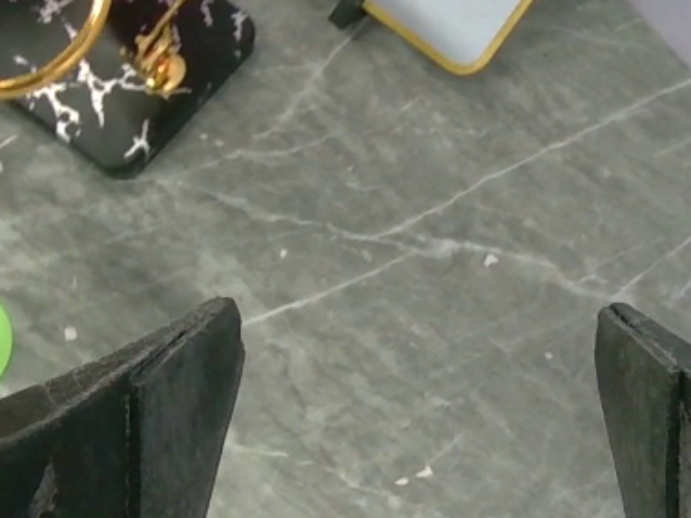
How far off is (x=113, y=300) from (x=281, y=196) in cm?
11.9

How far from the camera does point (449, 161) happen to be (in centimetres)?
50.3

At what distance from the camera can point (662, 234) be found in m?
0.52

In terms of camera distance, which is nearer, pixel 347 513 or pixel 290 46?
pixel 347 513

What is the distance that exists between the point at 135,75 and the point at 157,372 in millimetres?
394

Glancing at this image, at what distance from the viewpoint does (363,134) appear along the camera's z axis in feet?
1.63

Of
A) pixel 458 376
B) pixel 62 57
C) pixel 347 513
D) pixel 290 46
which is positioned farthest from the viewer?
pixel 290 46

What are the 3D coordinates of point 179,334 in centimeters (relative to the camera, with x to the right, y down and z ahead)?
(-2.7, 1.2, 12.3)

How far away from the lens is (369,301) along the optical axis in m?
0.47

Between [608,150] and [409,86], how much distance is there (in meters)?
0.16

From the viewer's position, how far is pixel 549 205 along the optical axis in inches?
19.98

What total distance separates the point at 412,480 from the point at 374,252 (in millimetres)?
147

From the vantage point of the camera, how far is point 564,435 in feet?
1.54

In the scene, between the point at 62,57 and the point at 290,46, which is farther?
the point at 290,46

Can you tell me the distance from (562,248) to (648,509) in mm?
407

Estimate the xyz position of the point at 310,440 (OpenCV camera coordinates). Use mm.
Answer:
(-20, 109, 446)

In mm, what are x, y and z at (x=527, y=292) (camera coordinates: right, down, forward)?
(127, 24, 489)

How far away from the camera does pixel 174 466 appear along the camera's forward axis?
11.4cm

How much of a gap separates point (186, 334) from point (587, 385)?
0.41m

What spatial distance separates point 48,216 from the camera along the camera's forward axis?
0.46 metres

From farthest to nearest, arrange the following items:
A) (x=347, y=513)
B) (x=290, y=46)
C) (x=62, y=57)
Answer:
(x=290, y=46) > (x=347, y=513) > (x=62, y=57)

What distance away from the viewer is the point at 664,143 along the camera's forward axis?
53.6cm

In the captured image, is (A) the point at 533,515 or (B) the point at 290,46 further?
(B) the point at 290,46
